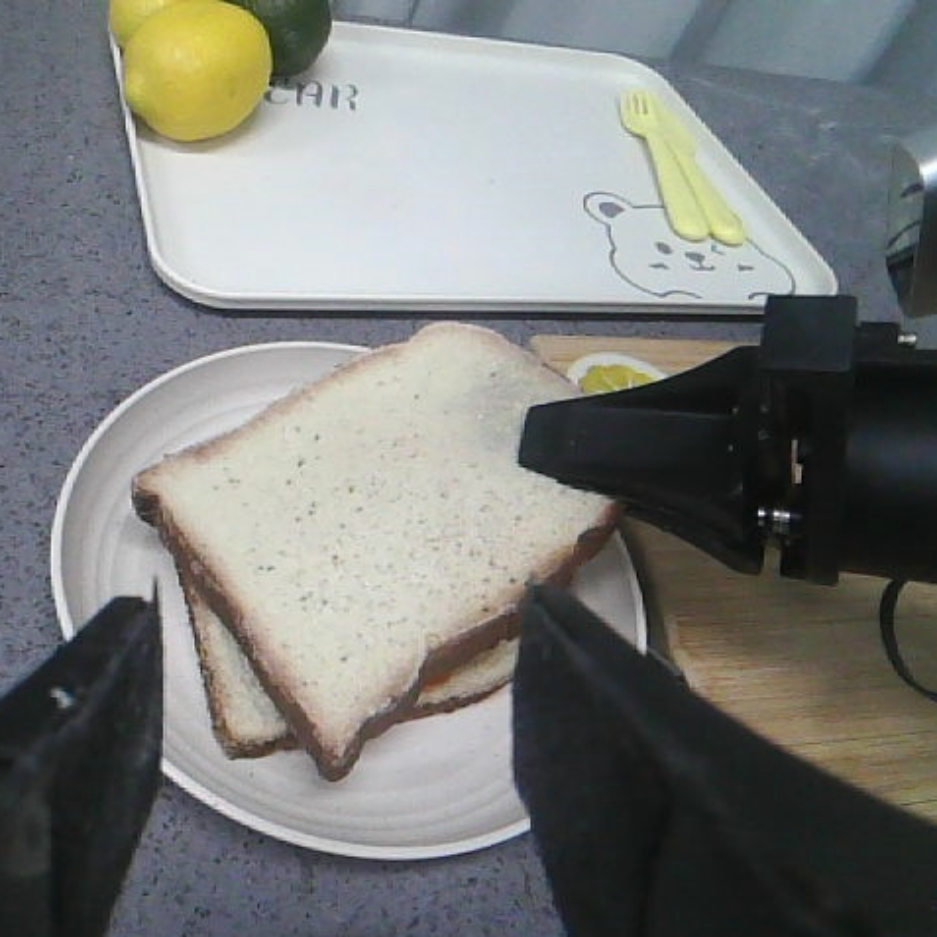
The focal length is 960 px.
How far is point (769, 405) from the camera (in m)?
0.238
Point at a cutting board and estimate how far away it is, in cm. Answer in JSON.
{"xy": [786, 653], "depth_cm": 34.7}
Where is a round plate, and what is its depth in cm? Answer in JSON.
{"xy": [427, 794], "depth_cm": 29.3}
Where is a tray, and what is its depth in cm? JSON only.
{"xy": [437, 171], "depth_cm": 54.7}
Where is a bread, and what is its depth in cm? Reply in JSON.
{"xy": [366, 531], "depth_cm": 29.7}
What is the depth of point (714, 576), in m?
0.364
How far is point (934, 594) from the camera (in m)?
0.390
